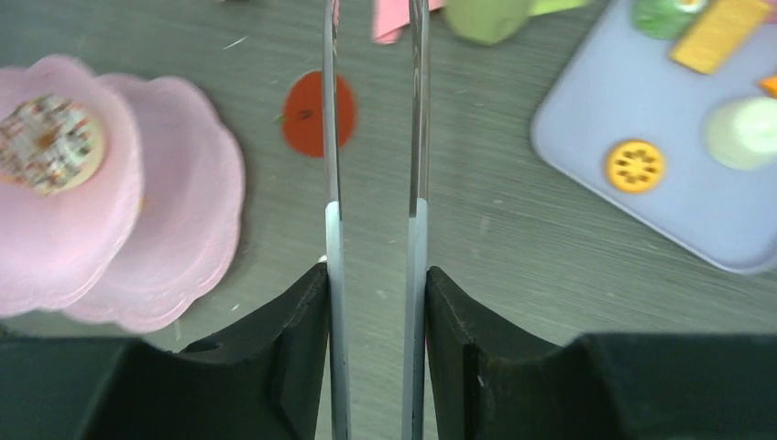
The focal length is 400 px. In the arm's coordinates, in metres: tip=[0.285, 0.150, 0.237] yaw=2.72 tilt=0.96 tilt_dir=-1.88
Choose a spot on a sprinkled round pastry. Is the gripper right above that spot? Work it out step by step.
Sprinkled round pastry: at (50, 142)
Spot straight below the gripper: (420, 262)
Offset right in the picture ≈ -0.255 m
Offset up in the picture ≈ 0.090 m
Picture right, in the arm's axes = (cos(yaw), sin(yaw)) = (cos(2.72), sin(2.72)) = (-0.912, 0.409)
Picture up, in the arm's axes = (-sin(yaw), cos(yaw)) = (-0.409, -0.912)
Move = offset right * picture right + offset up * picture up = -0.255 * (-0.912, 0.409) + 0.090 * (-0.409, -0.912) = (0.196, -0.186) m
Goal = tip + move = (0.285, 0.150) + (0.196, -0.186) = (0.481, -0.036) m
Distance to move = sqrt(0.196^2 + (-0.186)^2) = 0.270 m
Lined up (within 0.02 m)? 0.270 >= 0.02, so no
